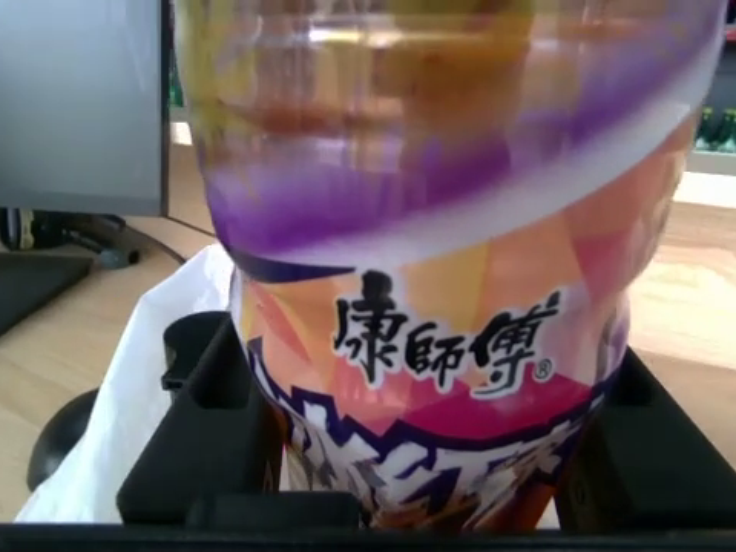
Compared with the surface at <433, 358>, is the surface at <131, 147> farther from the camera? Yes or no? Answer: yes
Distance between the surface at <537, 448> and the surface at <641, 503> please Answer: approximately 0.6 inches
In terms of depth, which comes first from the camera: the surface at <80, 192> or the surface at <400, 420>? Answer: the surface at <400, 420>
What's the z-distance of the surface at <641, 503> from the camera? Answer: approximately 2.6 inches
